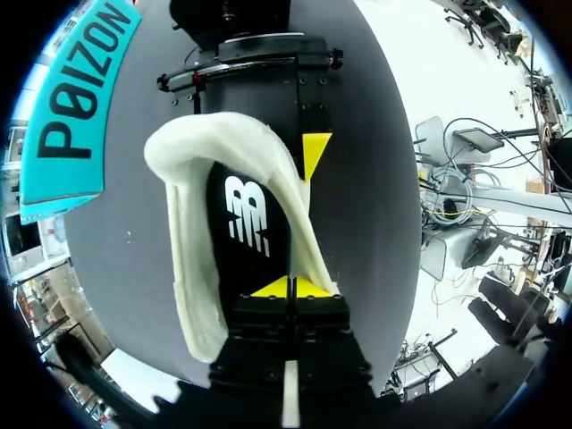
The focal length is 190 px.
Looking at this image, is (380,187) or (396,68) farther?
(396,68)

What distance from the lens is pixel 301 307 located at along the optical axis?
0.08 meters

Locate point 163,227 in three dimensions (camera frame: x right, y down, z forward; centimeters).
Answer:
(-14.2, 1.9, 17.6)

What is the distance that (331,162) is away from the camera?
162 millimetres

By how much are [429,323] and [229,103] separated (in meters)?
1.82

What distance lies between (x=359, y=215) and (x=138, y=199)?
0.812 feet

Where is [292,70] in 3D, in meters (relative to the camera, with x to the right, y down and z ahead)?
(0.003, -0.141, 0.151)

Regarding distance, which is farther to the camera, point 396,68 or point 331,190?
point 396,68

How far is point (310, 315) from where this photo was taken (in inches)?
2.84

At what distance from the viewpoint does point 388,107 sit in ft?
0.50

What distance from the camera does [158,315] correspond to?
0.20 metres

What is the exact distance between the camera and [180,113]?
0.11 metres

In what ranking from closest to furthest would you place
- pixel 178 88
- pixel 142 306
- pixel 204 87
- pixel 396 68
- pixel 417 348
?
pixel 178 88 → pixel 204 87 → pixel 142 306 → pixel 396 68 → pixel 417 348

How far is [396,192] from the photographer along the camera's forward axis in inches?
6.47

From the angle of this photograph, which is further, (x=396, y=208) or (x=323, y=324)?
(x=396, y=208)

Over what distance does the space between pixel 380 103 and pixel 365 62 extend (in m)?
0.06

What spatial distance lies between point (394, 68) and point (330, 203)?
1261 mm

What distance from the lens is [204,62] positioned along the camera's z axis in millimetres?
99

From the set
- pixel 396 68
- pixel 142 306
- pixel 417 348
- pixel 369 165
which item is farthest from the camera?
pixel 417 348

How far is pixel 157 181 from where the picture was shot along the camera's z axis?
0.557 feet

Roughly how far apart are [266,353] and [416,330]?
168.1cm

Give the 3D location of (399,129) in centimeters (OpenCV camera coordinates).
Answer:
(11.1, -8.3, 15.6)
